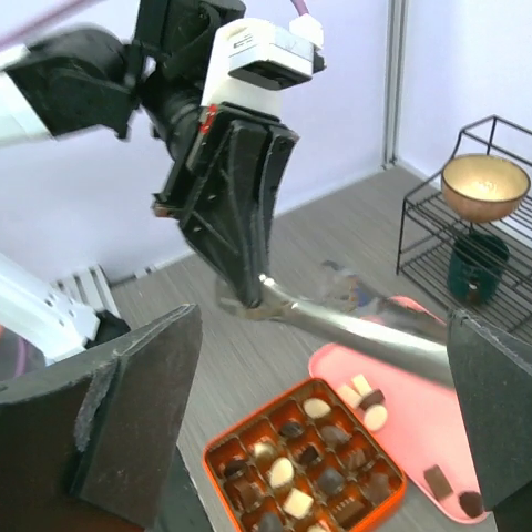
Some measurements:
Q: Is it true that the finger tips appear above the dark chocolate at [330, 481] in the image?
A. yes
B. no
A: A.
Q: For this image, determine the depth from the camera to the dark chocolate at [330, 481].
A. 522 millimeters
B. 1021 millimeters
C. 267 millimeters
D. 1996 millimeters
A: A.
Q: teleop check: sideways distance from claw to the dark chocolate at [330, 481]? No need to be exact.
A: right 5 millimeters
